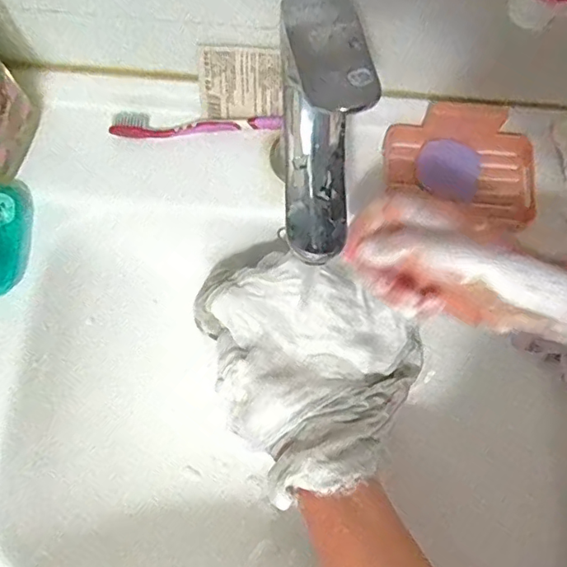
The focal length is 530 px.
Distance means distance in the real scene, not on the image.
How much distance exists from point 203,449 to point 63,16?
38.2cm

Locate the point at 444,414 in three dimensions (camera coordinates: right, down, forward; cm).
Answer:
(14.3, 11.6, 47.2)

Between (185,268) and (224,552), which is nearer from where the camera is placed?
(224,552)

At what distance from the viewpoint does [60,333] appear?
0.457m

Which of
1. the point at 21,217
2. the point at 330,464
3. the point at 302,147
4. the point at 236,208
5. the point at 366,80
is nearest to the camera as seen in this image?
the point at 366,80

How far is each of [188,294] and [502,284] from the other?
31.1 centimetres

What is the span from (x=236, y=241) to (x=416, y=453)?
0.829 feet

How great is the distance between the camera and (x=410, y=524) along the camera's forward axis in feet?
1.481

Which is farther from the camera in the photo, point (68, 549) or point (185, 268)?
point (185, 268)

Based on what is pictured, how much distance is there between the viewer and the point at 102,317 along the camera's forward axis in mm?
485

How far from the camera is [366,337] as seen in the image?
0.439 m

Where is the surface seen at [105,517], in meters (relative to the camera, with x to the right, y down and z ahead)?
(-0.144, 0.189, 0.428)

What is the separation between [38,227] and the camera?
44.2 cm

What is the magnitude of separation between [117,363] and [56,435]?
0.082 metres

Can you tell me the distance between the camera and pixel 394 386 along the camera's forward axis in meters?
0.432

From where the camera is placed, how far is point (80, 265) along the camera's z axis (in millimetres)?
468

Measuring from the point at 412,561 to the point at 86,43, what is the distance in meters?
0.445

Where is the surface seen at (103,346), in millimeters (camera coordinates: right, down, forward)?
(-164, 57, 484)

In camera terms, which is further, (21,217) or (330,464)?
(21,217)

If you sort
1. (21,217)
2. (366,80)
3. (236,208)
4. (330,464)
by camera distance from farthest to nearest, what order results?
(236,208), (21,217), (330,464), (366,80)

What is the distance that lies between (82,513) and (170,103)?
34.4 cm

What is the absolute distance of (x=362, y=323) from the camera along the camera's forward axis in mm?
439

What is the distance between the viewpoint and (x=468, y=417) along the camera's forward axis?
0.463 m
